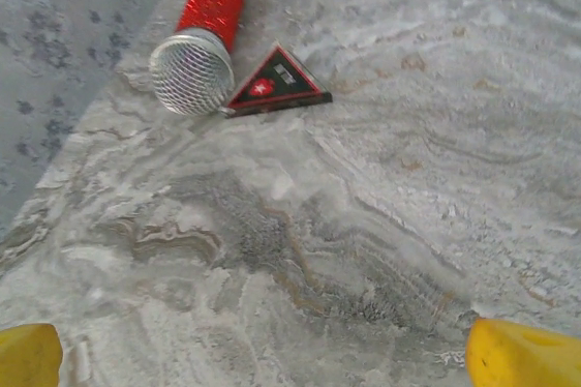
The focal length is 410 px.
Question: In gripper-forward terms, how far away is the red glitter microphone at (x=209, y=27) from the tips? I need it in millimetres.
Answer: 205mm

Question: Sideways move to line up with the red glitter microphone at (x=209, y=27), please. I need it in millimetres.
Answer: left: 33mm

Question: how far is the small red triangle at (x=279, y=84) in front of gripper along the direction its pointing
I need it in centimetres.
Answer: 18.7cm

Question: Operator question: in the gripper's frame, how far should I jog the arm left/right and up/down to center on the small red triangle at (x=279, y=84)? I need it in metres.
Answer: right: 0.012m, then up: 0.024m

